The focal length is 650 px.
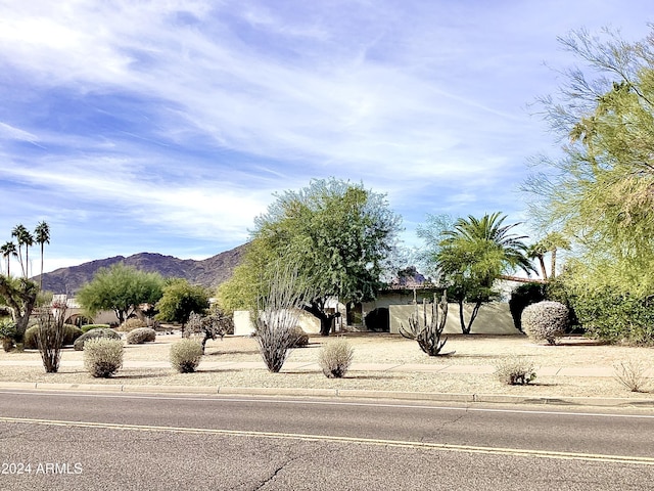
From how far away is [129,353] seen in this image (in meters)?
28.4

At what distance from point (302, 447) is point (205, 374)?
10.3m

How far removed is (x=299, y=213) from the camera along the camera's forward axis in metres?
36.8

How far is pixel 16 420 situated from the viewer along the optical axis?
10.8m

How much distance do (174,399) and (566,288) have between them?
19.8 metres

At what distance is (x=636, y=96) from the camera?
12.9 metres

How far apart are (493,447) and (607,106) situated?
8.27 m

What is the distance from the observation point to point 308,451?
796 centimetres

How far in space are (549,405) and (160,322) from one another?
62.4 meters

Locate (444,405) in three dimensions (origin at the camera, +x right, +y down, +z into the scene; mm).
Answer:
(2168, 2963, 12062)

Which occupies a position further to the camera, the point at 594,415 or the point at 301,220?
the point at 301,220

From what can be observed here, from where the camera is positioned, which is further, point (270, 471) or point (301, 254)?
point (301, 254)

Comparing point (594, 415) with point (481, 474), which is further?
point (594, 415)

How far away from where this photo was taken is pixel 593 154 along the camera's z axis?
43.5ft

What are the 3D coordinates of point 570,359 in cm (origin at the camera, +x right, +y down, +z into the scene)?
(738, 345, 1970)

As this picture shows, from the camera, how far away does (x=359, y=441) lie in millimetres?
8586

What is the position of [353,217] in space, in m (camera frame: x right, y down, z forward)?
(1.43, -1.54, 35.69)

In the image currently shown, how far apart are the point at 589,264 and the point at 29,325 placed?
32776 mm

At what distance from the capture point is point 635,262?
13438mm

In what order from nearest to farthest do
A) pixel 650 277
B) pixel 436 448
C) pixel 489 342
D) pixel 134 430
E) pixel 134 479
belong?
pixel 134 479 → pixel 436 448 → pixel 134 430 → pixel 650 277 → pixel 489 342

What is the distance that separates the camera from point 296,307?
18750 millimetres

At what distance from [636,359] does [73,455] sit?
656 inches

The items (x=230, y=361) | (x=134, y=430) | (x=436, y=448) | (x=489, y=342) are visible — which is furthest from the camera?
(x=489, y=342)
